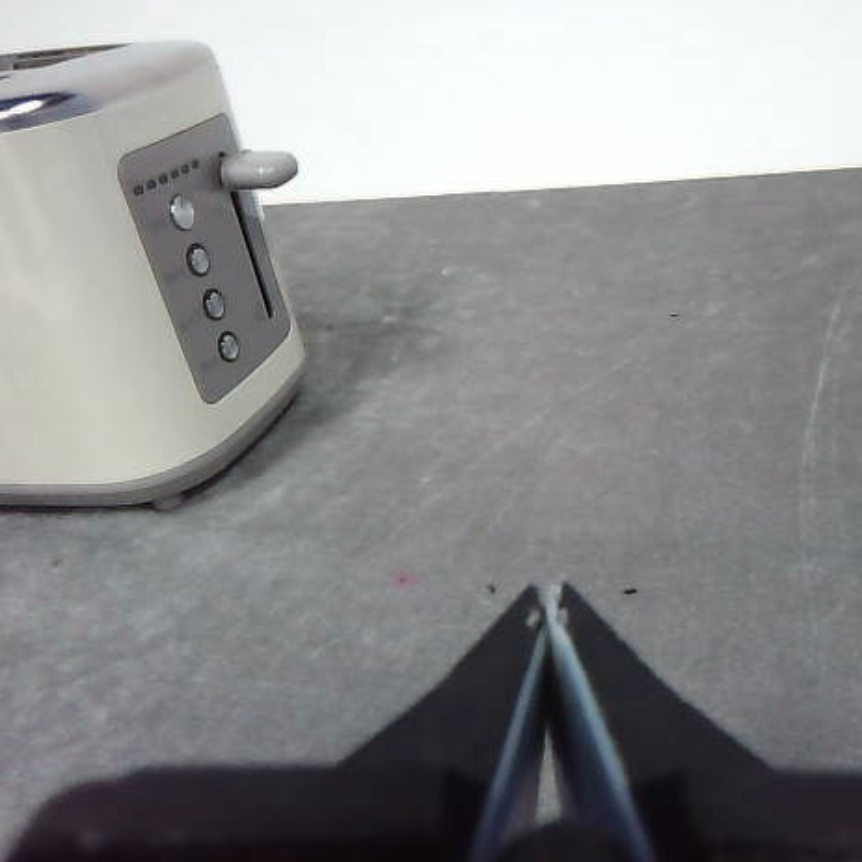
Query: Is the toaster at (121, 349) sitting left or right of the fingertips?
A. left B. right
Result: A. left
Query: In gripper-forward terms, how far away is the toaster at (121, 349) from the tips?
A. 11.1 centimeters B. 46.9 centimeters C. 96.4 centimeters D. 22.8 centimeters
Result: D. 22.8 centimeters
